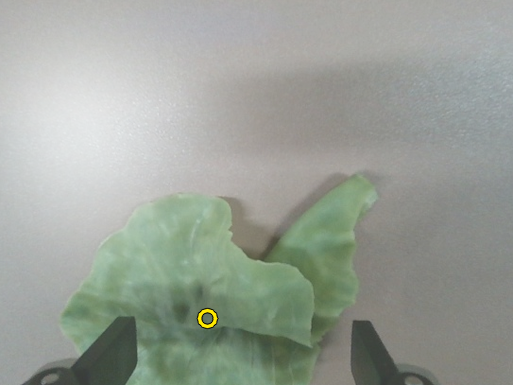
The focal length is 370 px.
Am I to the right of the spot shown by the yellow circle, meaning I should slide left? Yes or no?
Yes.

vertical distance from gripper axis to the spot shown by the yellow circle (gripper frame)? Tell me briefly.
Roughly 1.5 cm up.

